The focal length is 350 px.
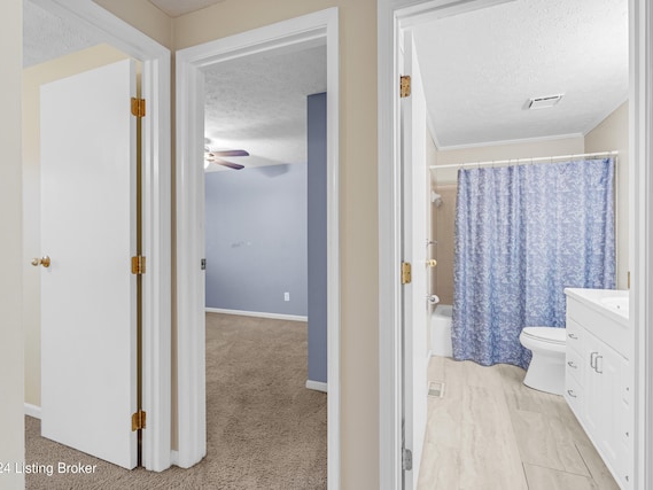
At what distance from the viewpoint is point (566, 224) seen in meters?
3.15

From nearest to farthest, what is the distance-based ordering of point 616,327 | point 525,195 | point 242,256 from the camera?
point 616,327 < point 525,195 < point 242,256

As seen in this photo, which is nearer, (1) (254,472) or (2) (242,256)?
(1) (254,472)

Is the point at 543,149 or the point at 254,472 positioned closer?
the point at 254,472

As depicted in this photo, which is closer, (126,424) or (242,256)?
(126,424)

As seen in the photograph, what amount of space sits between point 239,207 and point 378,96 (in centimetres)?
469

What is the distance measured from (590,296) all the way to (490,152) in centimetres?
212

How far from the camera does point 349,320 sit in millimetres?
1394

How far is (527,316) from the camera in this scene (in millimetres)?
3239

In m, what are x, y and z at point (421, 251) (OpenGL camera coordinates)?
(0.48, -0.03, -1.74)

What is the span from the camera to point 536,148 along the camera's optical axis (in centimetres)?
371

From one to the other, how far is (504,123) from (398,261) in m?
2.68

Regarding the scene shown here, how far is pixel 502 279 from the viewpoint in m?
3.36

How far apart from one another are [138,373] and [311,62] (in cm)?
212

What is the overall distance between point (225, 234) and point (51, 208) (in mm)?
3859

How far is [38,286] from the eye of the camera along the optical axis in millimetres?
2229

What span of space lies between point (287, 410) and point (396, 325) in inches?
59.5

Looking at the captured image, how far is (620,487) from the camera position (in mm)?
1619

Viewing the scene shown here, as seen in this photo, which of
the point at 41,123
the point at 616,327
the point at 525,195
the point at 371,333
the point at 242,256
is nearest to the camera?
the point at 371,333

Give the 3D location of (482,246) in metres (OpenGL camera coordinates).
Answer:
(1.55, -0.01, -3.43)

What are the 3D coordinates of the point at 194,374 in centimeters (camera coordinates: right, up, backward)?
(-67, -66, -181)

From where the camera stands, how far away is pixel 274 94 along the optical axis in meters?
2.91

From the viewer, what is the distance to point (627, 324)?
1509 millimetres
